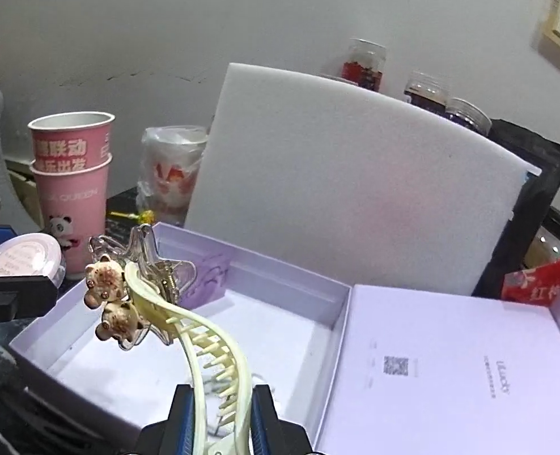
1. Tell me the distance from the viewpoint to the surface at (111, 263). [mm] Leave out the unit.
133
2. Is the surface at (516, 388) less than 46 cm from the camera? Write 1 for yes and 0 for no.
1
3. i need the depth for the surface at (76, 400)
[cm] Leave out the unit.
17.2
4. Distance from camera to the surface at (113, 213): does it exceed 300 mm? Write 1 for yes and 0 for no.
1
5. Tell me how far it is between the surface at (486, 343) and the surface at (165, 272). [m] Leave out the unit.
0.251
